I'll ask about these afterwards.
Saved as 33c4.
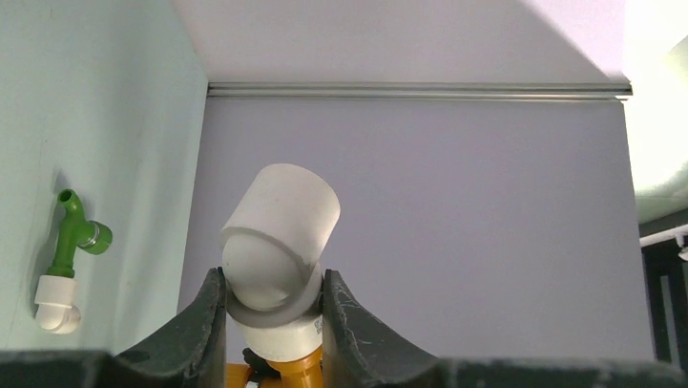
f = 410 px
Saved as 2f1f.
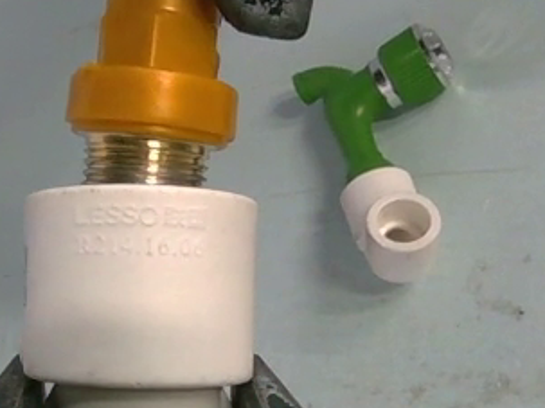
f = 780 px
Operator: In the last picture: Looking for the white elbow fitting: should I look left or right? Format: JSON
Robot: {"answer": "right"}
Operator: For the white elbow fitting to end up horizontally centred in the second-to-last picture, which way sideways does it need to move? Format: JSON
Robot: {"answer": "right"}
